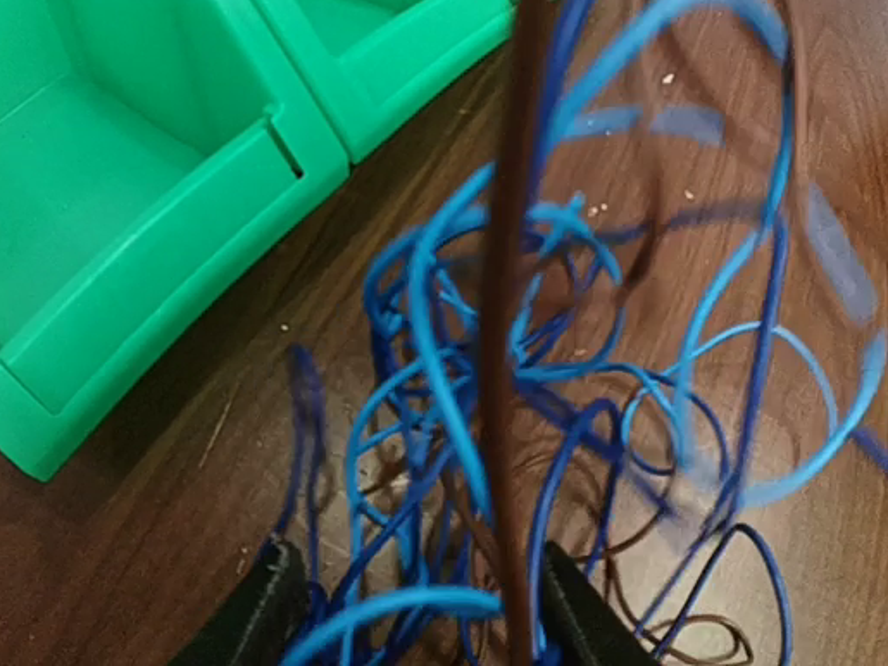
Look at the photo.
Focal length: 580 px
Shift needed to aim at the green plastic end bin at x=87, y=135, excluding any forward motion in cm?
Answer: left by 13.3 cm, up by 5.1 cm
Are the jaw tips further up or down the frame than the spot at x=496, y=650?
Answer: up
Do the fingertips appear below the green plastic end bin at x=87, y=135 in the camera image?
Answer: yes
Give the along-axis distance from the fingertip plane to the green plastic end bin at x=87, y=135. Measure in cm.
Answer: 14.6 cm
